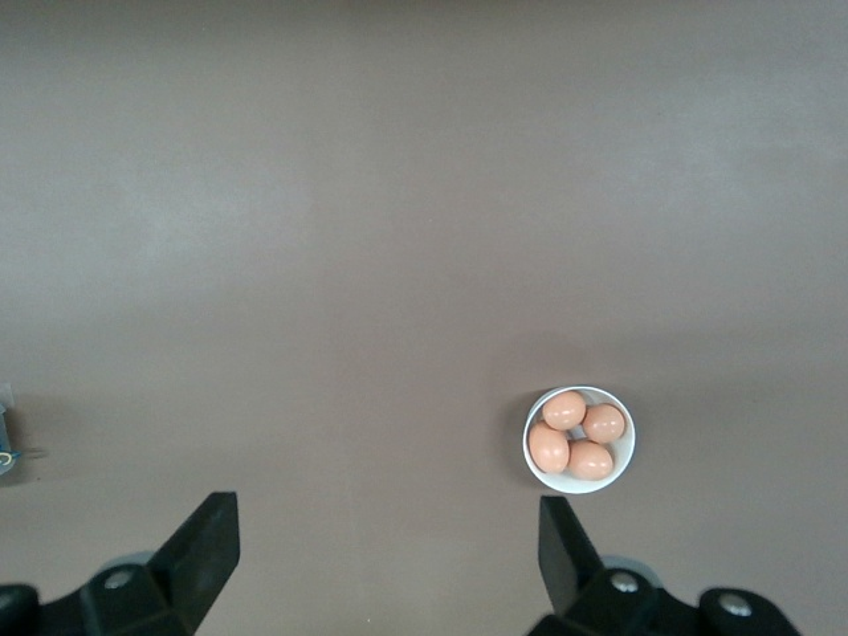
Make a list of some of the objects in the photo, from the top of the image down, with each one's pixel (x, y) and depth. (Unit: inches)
brown egg: [565, 411], 21.0 in
brown egg: [602, 423], 21.0 in
brown egg: [547, 447], 21.3 in
white bowl: [622, 449], 21.5 in
brown egg: [590, 460], 20.6 in

